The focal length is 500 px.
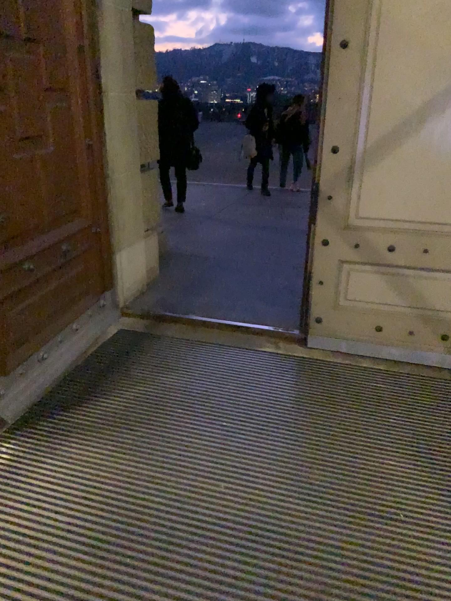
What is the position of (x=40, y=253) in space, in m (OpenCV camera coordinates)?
(-0.95, -0.21, 2.58)

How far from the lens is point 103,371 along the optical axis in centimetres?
289

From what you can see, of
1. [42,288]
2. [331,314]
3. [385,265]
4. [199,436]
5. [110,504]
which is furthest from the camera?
[331,314]

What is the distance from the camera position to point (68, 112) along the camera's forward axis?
2.76 meters

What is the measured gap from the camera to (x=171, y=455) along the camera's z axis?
2.24 metres

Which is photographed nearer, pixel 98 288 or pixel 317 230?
pixel 317 230

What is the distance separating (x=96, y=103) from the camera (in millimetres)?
3031

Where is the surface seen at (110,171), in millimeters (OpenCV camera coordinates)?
(-755, -811, 3309)

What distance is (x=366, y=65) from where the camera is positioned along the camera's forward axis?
261cm

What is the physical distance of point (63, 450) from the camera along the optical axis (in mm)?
2256

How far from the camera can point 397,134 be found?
2674mm

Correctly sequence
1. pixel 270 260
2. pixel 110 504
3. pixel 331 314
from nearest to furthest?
1. pixel 110 504
2. pixel 331 314
3. pixel 270 260

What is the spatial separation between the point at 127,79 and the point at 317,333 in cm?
213

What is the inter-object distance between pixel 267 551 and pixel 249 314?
1.96 meters

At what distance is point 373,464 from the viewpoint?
219 centimetres

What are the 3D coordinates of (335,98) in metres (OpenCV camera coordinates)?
(0.60, -1.05, 2.70)

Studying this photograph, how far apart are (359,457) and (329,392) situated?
54 centimetres

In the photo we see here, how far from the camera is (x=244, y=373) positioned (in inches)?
114

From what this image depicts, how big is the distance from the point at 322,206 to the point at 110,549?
208 cm

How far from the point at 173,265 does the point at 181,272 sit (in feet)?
0.64

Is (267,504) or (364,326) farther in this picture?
(364,326)

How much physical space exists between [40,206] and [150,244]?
1574 millimetres

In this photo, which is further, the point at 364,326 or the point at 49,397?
the point at 364,326
